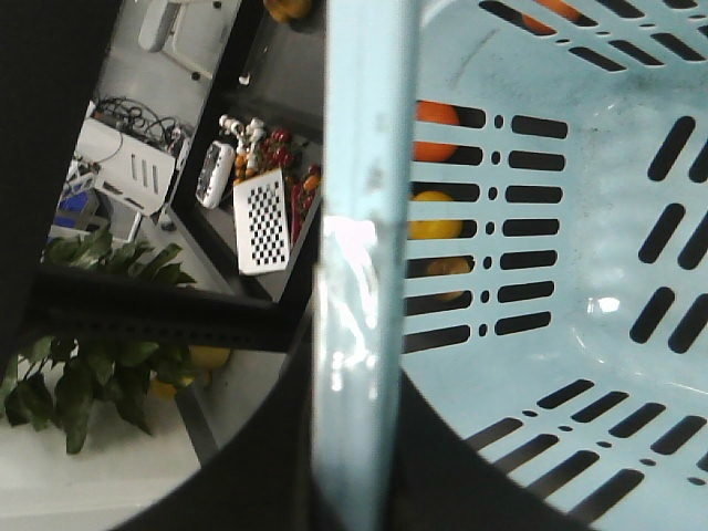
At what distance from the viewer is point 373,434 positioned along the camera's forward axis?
80mm

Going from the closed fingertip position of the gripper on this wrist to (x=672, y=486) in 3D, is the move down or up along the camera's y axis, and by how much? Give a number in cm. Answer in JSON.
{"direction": "down", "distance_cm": 5.9}

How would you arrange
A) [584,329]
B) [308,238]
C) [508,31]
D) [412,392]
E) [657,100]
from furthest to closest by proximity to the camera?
[308,238], [584,329], [657,100], [508,31], [412,392]

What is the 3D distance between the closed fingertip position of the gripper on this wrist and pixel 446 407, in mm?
149

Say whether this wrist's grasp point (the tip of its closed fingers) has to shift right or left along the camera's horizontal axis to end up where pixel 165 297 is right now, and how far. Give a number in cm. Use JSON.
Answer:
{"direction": "left", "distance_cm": 27.4}

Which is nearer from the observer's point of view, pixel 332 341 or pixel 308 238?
pixel 332 341

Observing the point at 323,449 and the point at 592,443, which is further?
the point at 592,443

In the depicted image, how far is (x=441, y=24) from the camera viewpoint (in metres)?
0.211

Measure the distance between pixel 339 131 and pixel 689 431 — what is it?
0.779ft

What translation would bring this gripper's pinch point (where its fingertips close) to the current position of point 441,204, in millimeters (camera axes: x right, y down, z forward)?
(47, -48, 138)

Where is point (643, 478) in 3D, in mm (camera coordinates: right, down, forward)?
(113, 89, 208)

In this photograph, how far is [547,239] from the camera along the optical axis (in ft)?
0.972

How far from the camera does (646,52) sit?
9.52 inches

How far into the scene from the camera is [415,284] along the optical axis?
0.833ft

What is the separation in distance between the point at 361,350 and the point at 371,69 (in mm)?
39

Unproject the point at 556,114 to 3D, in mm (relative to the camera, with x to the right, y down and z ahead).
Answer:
(111, -66, 284)

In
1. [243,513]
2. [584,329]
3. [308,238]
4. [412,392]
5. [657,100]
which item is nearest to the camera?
[243,513]

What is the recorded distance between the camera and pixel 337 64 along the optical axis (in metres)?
0.077

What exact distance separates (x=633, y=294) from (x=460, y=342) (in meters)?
0.095

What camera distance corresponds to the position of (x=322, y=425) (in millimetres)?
80

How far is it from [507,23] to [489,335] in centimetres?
14.9

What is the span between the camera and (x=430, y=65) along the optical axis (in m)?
0.230

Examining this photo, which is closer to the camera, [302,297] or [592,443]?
[592,443]

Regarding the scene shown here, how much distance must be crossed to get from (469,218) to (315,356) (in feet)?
0.666

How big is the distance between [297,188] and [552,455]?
3.118 ft

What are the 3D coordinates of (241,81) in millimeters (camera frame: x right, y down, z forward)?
(-272, -440, 1498)

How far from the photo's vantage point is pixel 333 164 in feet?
0.258
